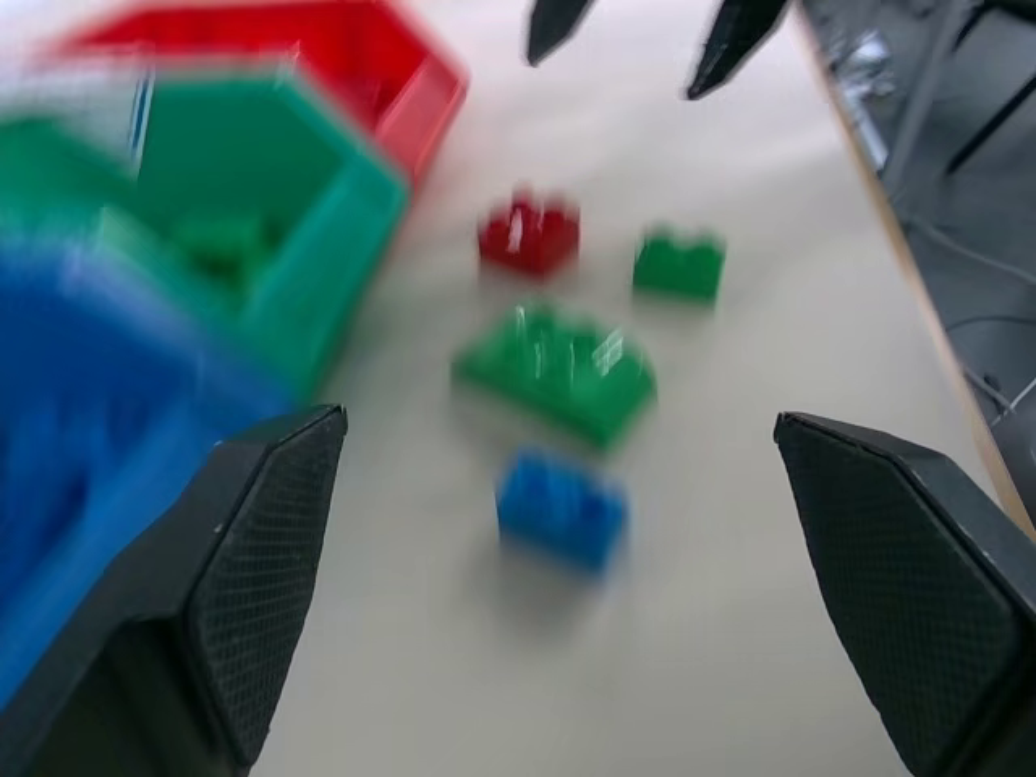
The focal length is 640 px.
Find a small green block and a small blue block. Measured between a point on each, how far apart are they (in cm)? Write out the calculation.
Small green block: at (573, 371), depth ≈ 20.0 cm
Small blue block: at (552, 505), depth ≈ 16.2 cm
Offset across the image ≈ 3.6 cm
Depth offset = 20.0 - 16.2 = 3.8 cm
Total distance = √(offset across the image² + depth offset²) = √(3.6² + 3.8²) = 5.2 cm
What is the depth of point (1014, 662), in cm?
5.7
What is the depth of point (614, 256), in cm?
27.3
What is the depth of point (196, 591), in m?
0.057
